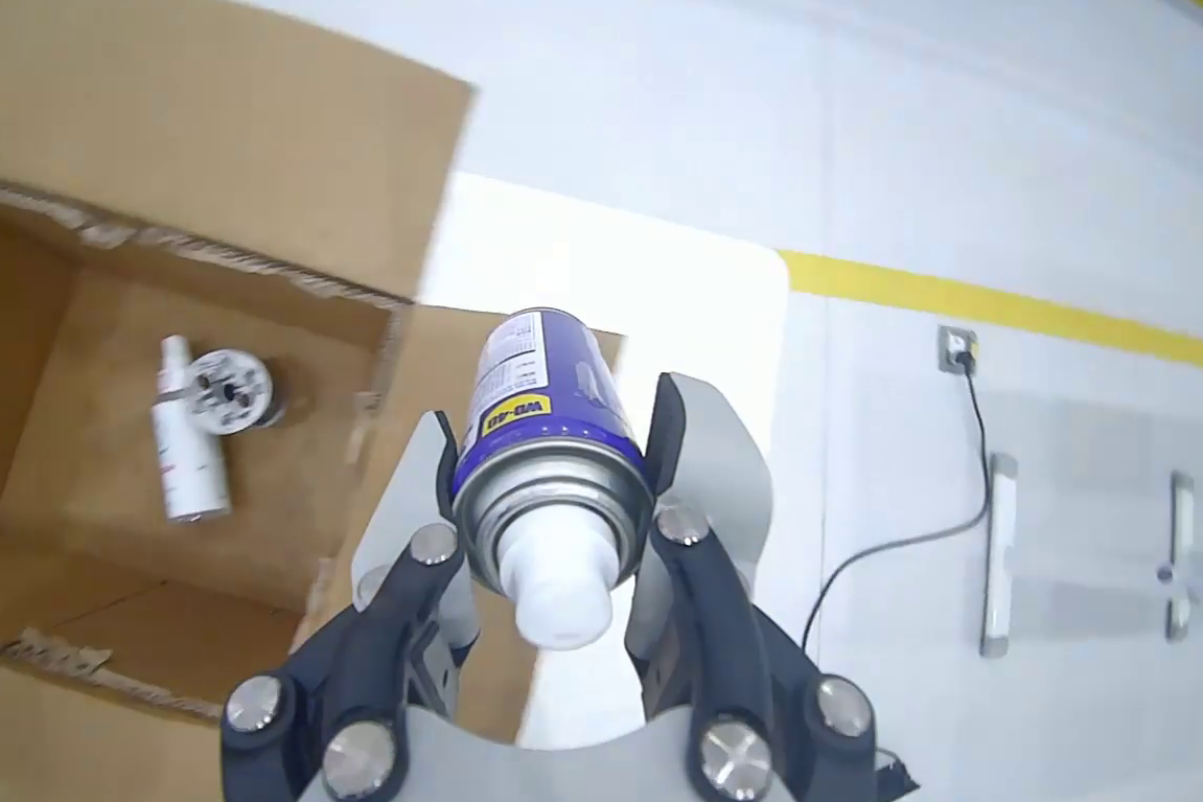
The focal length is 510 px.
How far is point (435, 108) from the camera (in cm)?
27.2
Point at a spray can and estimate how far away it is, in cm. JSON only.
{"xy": [556, 498], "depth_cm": 9.2}
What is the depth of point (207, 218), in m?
0.258
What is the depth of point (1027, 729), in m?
1.099
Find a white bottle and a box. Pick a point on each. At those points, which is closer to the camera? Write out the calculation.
White bottle: at (193, 479), depth ≈ 36.9 cm
Box: at (138, 161), depth ≈ 25.2 cm
Compare the depths: 25.2 < 36.9
Closer: box
